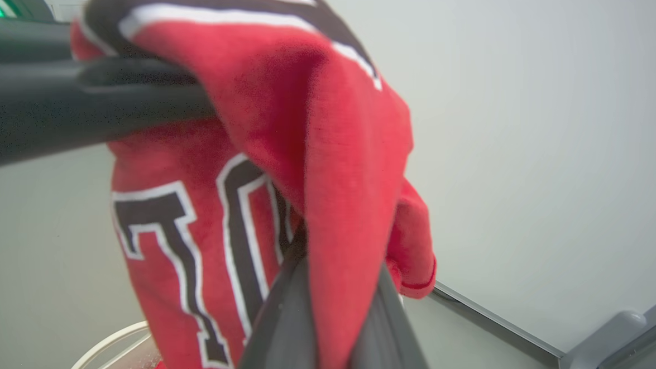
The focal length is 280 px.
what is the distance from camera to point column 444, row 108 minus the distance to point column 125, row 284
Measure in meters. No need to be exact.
-0.10 m.
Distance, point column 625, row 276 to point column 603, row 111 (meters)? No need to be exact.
0.28 m.
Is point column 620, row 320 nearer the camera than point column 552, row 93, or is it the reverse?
Point column 552, row 93.
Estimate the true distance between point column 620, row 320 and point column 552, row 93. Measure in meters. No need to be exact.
0.43 m.
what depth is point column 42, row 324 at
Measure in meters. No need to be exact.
0.47 m.
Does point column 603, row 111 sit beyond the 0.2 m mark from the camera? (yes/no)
Yes.
